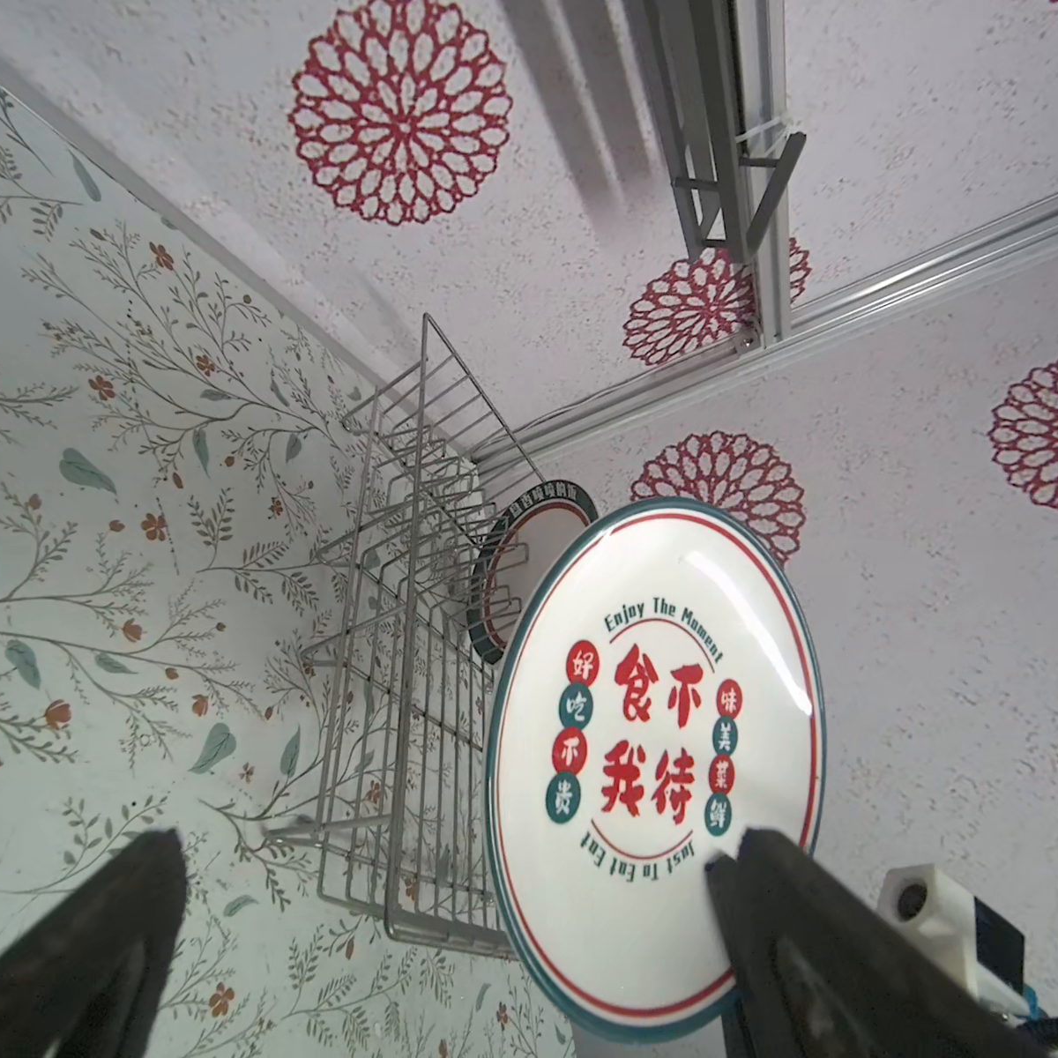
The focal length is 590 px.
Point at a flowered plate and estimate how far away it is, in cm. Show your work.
Position in the image: (537, 526)
Endpoints: (470, 631), (571, 481)
Size in pixels = √((571 − 470)² + (631 − 481)²) = 181 px
True size ≈ 18.8 cm
Depth = focal length × true size ÷ size in pixels = 590 × 18.8 ÷ 181 = 61.3 cm
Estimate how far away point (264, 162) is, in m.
0.47
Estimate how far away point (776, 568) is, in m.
0.28
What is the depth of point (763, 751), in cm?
28.5
